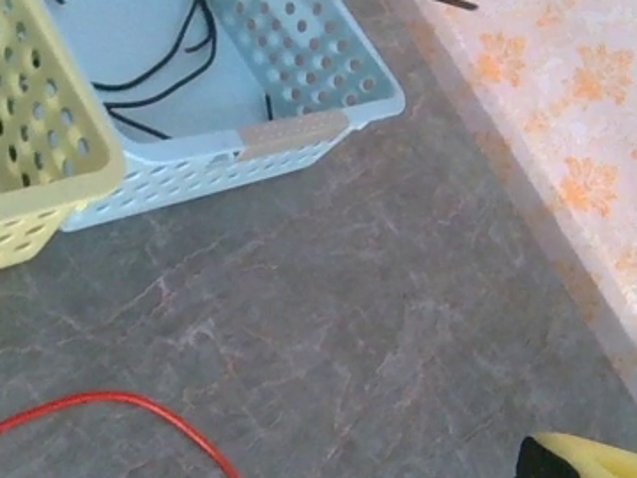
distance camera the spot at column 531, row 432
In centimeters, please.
46.8
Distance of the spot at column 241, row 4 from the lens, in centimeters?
46.5
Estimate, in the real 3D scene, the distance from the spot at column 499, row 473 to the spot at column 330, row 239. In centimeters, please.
17.0
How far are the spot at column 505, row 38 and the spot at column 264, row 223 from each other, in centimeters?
36.7
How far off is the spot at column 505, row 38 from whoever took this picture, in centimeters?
66.1
